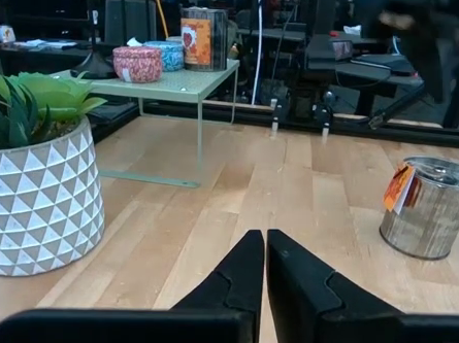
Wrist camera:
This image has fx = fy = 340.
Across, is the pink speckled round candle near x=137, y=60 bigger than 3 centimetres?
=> Yes.
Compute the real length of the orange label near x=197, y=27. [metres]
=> 0.065 metres.
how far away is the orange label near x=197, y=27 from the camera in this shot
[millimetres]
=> 514 millimetres.
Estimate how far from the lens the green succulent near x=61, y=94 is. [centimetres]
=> 27.4 centimetres.
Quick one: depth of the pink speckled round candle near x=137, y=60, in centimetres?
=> 41.5 centimetres.
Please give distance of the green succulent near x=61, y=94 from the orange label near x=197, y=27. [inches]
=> 12.1 inches.
